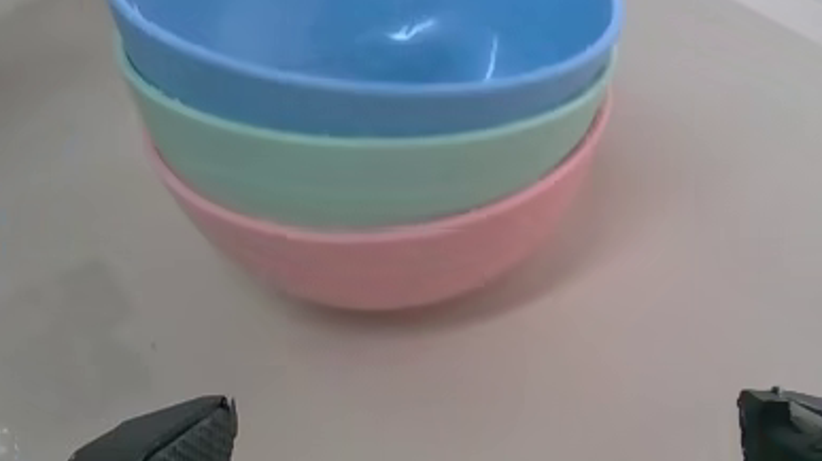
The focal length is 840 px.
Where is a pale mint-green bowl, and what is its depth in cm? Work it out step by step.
Location: (302, 181)
Opposite edges: (150, 134), (570, 152)
Size in the image = sqrt((570 - 150)^2 + (152 - 134)^2) = 420 px
True size: about 10.6 cm
Depth = focal length * true size / size in the image = 840 * 10.6 / 420 = 21.2 cm
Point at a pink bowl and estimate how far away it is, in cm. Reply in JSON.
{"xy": [402, 266], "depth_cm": 21.1}
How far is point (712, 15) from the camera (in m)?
0.362
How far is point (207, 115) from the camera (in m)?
0.194
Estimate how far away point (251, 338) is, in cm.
24.8
